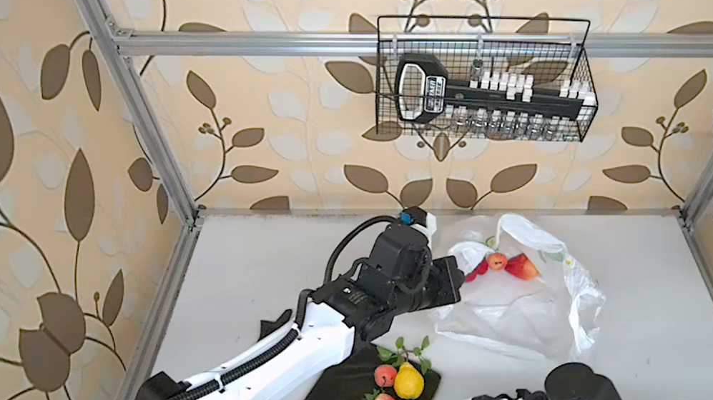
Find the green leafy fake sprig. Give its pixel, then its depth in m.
(398, 356), 0.963 m
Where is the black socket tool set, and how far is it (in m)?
(501, 101), 0.847 m
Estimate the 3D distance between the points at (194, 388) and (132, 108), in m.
0.779
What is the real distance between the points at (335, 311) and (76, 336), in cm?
57.0
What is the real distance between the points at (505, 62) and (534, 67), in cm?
5.3
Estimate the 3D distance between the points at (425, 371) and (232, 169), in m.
0.633
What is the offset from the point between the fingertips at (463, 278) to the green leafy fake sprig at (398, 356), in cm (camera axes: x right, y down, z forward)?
-10.3, 14.6, 13.9
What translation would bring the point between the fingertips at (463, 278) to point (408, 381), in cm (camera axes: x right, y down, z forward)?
-8.5, 17.9, 7.8
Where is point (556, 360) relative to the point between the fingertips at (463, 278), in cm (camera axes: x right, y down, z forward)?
16.1, 13.8, 4.9
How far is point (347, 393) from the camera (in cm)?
93.0
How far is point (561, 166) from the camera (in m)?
1.170
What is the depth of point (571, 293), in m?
0.773
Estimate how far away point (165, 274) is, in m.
1.183
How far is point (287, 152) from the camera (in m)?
1.141
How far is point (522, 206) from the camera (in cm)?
124.7
